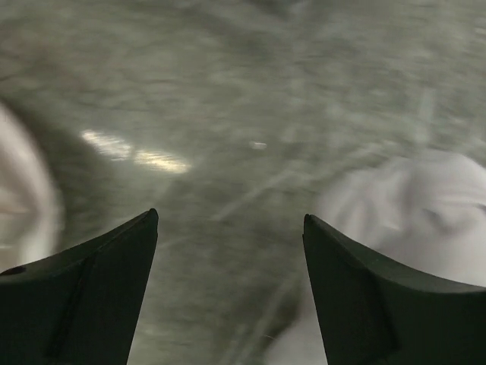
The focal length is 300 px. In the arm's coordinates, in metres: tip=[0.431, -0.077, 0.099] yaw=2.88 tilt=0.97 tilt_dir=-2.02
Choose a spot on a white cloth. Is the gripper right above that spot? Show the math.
White cloth: pixel (31, 212)
Where the gripper would land: (208, 214)
Offset right in the picture ≈ -0.119 m
Offset up in the picture ≈ 0.001 m
Picture right, in the arm's axes = (cos(yaw), sin(yaw)) = (cos(2.88), sin(2.88)) = (-0.966, 0.259)
Picture up, in the arm's axes = (-sin(yaw), cos(yaw)) = (-0.259, -0.966)
Move = offset right · picture right + offset up · picture up = -0.119 · (-0.966, 0.259) + 0.001 · (-0.259, -0.966) = (0.115, -0.032) m
New position = tip + move = (0.431, -0.077) + (0.115, -0.032) = (0.546, -0.109) m
Distance to move = √(0.115² + (-0.032)²) = 0.119 m
Lined up (within 0.02 m)? 0.119 ≥ 0.02, so no
